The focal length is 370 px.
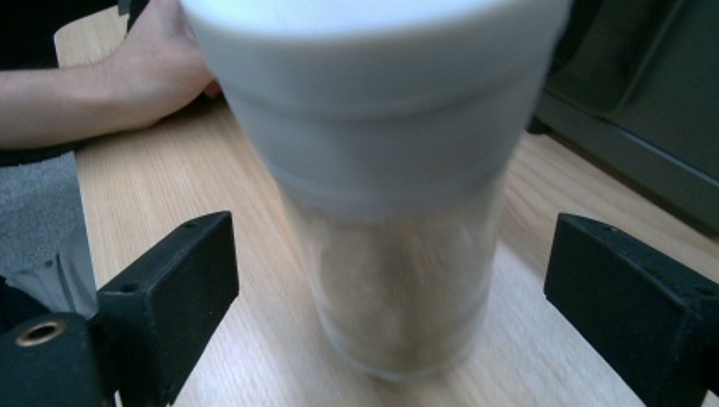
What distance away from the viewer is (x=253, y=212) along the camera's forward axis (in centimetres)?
20.6

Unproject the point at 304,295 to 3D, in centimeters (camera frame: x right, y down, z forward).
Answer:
(-2.5, 4.2, 17.1)

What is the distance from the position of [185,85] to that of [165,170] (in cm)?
5.7

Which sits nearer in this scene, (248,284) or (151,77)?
(248,284)

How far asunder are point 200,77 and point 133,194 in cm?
8.6

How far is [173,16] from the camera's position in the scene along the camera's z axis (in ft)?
0.759

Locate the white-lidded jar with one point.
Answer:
(373, 170)

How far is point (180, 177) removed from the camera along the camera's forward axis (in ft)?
0.767

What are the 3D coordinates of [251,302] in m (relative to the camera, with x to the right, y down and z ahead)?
(-0.050, 0.046, 0.172)

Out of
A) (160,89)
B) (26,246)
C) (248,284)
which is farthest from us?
(26,246)

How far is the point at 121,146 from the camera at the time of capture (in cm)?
26.0

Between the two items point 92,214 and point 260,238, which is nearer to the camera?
point 260,238

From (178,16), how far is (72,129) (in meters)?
0.108

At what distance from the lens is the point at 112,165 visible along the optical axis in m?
0.249

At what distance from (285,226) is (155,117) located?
0.451 ft

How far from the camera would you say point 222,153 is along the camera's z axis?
0.793ft

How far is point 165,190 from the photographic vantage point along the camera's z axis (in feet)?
0.747

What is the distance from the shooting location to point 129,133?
0.881 feet
